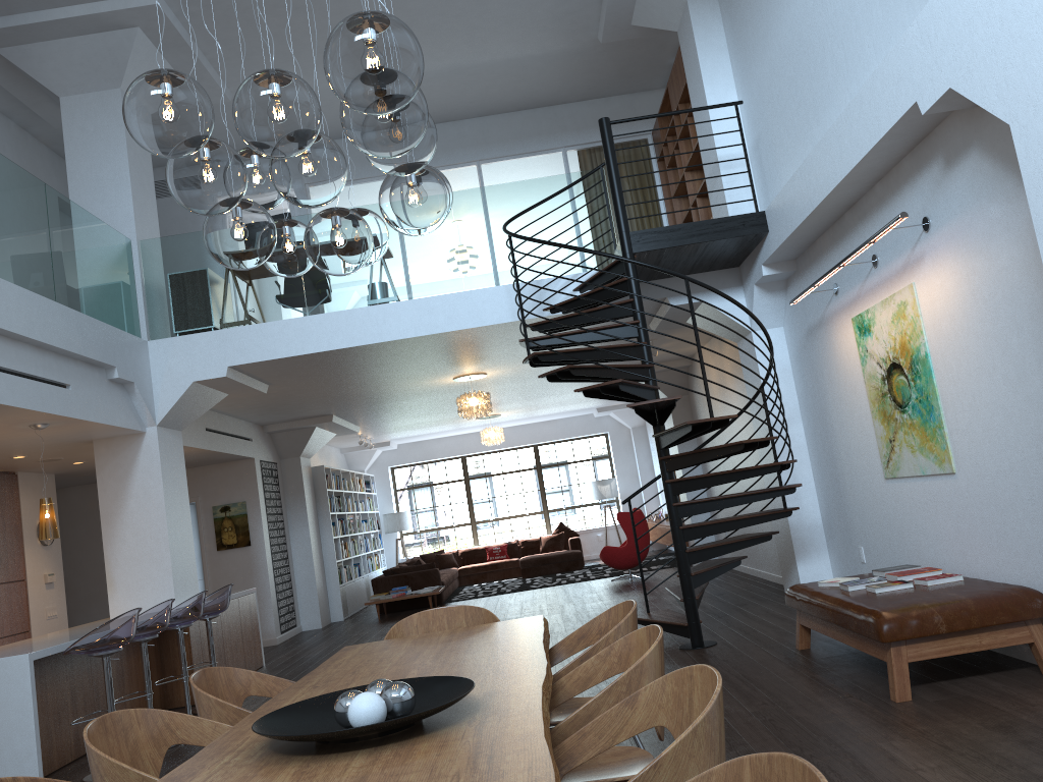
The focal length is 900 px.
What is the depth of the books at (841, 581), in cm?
592.7
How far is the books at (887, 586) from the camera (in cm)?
534.9
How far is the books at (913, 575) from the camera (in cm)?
565.4
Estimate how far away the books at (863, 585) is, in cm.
561.1
